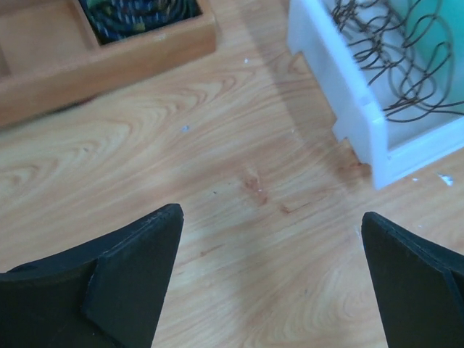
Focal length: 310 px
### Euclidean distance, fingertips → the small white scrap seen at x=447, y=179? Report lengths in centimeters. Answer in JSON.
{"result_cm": 19.8}

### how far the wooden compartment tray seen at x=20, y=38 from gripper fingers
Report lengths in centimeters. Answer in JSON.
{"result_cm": 27.5}

